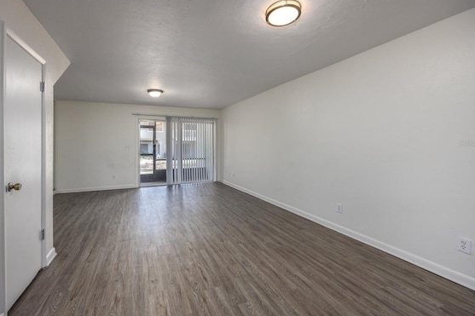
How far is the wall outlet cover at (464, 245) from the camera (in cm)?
183.7
